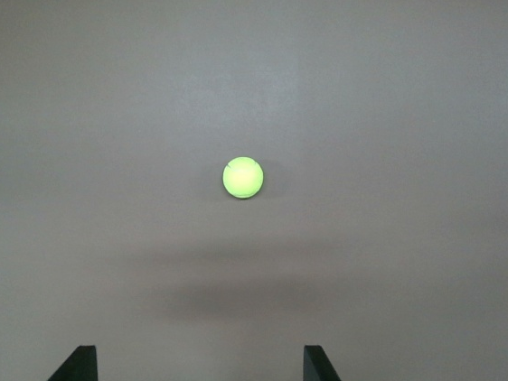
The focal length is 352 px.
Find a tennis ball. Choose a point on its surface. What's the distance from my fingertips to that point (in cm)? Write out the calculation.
Where the fingertips would meet: pixel (201, 351), depth ≈ 16.4 cm
Tennis ball: pixel (243, 177), depth ≈ 55.8 cm
Ahead = object depth - fingertip depth = 55.8 - 16.4 = 39.4 cm
Right of the fingertips ≈ 4.2 cm
Down from the fingertips ≈ -12.8 cm
Straight-line distance = √(ahead² + right² + down²) = √(39.4² + 4.2² + (-12.8)²) = 41.6 cm
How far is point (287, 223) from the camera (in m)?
0.60
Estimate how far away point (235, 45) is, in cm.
55.8
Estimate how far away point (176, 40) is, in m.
0.56
